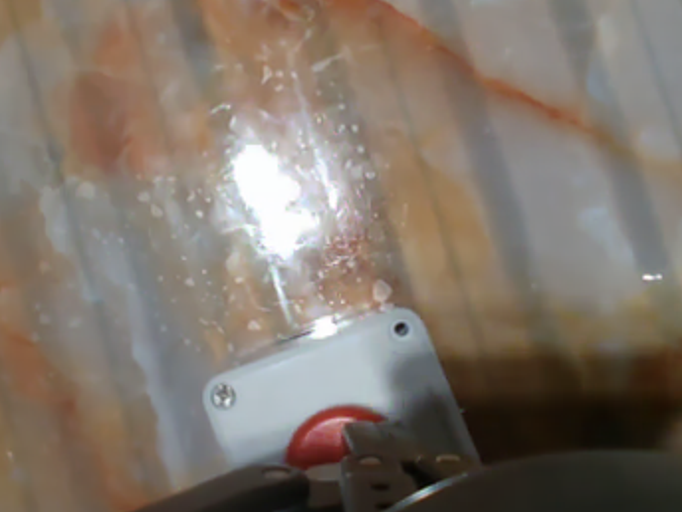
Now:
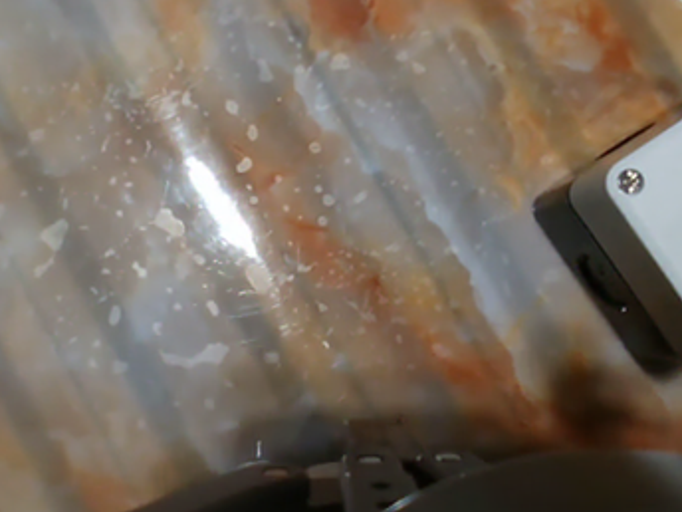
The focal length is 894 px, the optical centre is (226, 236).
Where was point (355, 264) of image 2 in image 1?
[55, 385]
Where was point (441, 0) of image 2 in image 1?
[192, 151]
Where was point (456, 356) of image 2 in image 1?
[127, 493]
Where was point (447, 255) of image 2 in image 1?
[141, 394]
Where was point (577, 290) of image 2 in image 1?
hidden
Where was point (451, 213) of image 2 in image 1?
[153, 357]
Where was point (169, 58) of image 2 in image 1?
out of view
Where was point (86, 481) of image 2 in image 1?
out of view
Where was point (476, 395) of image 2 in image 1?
out of view
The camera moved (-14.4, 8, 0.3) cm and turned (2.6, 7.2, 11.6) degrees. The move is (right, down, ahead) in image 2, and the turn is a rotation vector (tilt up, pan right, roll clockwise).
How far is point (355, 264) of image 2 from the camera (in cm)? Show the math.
Match in image 1: (55, 385)
Lens distortion: small
With the camera's turn undone = (55, 385) rotated by (-2.6, -7.2, -11.6) degrees = (-27, 476)
Parallax in x = -27 - 355 = -382 px
Pixels from centre = -27 - 226 = -253 px
Depth = (focal length * move right - pixels from centre * move ahead) / parallax = (894 * (-14.4) - (-253) * 0.3) / (-382) = (-12873.6 - (-75.9)) / (-382) = -12797.7 / (-382) = 33.5 cm
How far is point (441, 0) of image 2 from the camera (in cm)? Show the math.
Match in image 1: (192, 151)
Lens distortion: small
With the camera's turn undone = (192, 151) rotated by (-2.6, -7.2, -11.6) degrees = (67, 211)
Parallax in x = 67 - 441 = -374 px
Pixels from centre = 67 - 226 = -159 px
Depth = (focal length * move right - pixels from centre * move ahead) / parallax = (894 * (-14.4) - (-159) * 0.3) / (-374) = (-12873.6 - (-47.7)) / (-374) = -12825.9 / (-374) = 34.3 cm
